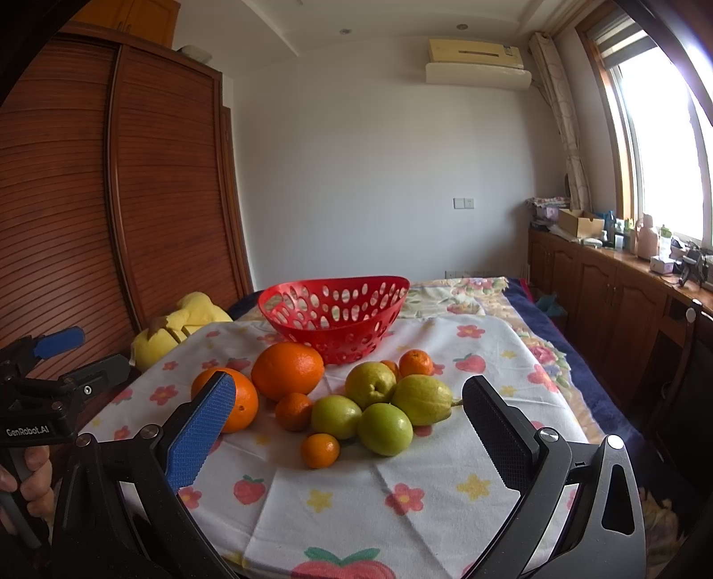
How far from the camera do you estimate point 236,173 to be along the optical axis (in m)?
2.220

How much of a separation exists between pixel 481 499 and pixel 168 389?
0.460 meters

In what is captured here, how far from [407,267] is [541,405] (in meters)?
2.054

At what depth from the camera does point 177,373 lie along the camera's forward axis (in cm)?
41.2

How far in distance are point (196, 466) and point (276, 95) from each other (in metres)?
2.654

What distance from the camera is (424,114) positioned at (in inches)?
69.81

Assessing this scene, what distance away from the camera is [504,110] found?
1.601 metres

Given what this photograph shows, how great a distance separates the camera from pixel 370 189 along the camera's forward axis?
2.085 metres

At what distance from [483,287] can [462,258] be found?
862 millimetres

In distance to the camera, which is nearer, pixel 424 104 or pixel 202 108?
pixel 202 108

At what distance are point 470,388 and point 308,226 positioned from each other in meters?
2.316

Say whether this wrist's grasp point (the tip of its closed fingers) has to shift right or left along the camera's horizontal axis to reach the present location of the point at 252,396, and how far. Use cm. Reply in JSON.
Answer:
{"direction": "left", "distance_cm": 11.2}

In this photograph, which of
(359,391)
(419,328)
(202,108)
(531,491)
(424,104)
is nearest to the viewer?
(531,491)

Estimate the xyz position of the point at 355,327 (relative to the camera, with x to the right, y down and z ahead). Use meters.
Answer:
(0.008, 0.041, 0.346)

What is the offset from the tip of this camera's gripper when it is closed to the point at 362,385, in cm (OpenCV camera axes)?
(1.3, 6.1, 15.7)

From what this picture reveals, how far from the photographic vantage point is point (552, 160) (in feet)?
5.375

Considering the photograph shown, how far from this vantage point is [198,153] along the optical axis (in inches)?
41.85

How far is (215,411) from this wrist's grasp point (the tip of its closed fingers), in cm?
6.6

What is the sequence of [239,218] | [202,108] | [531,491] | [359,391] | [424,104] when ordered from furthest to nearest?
[239,218] → [424,104] → [202,108] → [359,391] → [531,491]

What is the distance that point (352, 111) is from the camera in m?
1.867

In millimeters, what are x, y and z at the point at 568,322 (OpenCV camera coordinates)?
(1433, 180, 1364)

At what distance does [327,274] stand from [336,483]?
2.238 m

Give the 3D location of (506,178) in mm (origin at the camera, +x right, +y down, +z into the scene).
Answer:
(1269, -946, 1816)

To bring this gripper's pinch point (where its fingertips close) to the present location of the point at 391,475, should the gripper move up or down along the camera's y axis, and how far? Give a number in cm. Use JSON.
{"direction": "down", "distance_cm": 13.5}

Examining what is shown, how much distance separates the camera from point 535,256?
1835 millimetres

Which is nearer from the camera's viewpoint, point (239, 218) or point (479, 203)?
point (479, 203)

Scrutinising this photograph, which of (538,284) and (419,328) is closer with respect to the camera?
(419,328)
